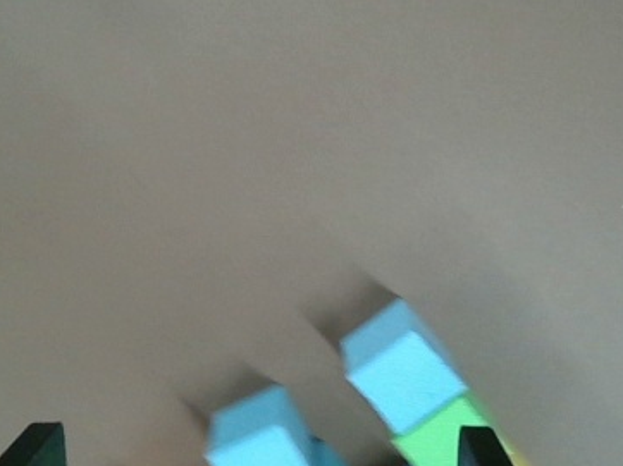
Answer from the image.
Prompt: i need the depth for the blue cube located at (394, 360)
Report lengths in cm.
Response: 46.5 cm.

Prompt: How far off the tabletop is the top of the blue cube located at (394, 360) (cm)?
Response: Its top is 6.0 cm up.

